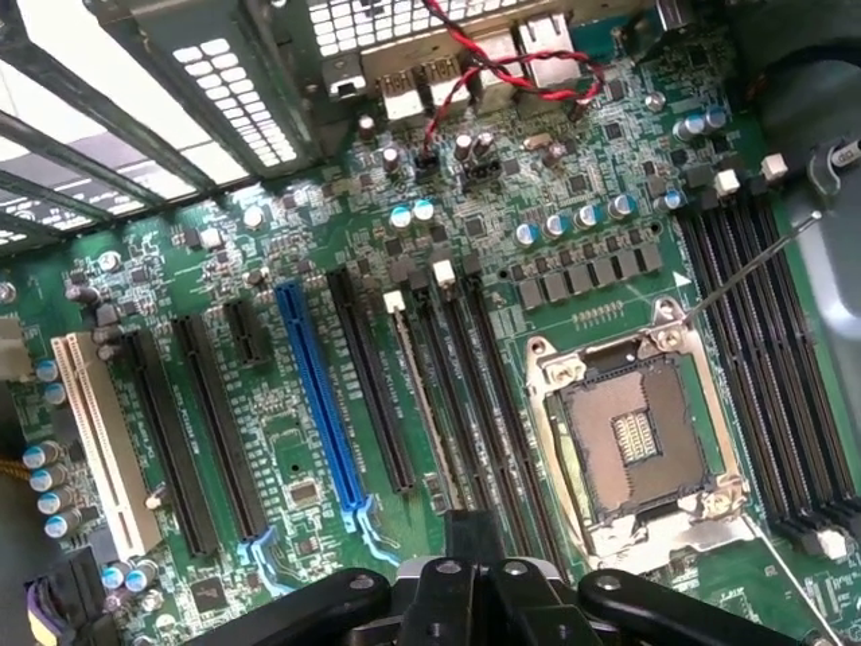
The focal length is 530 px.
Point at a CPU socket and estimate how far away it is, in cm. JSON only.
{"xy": [635, 440], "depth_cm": 21.8}
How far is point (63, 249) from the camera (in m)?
0.21
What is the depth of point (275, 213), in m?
0.21
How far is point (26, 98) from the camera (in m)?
0.12
